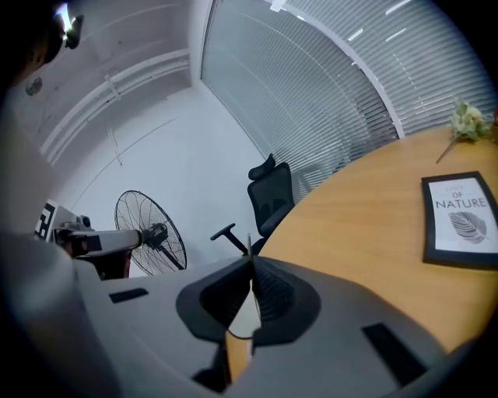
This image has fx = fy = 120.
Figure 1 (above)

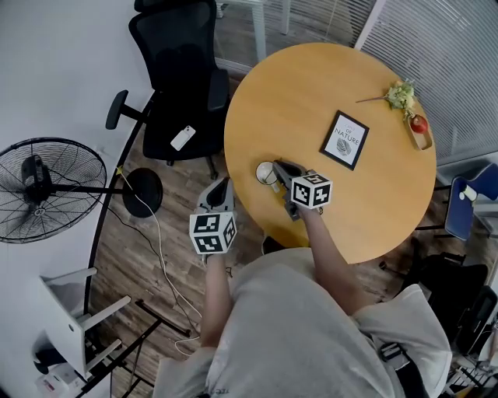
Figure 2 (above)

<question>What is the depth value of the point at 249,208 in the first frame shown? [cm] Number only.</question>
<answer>127.2</answer>
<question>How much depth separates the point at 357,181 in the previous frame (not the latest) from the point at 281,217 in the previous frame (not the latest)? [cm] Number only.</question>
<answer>17.3</answer>
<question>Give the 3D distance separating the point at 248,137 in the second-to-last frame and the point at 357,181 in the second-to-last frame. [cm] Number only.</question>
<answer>115.8</answer>
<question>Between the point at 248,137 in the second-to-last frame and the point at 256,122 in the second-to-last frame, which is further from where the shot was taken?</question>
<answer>point at 248,137 in the second-to-last frame</answer>
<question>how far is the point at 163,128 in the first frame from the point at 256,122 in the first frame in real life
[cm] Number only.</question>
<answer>109.2</answer>
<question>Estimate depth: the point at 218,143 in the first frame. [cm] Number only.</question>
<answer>122.5</answer>
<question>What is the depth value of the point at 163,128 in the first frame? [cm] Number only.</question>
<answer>107.8</answer>
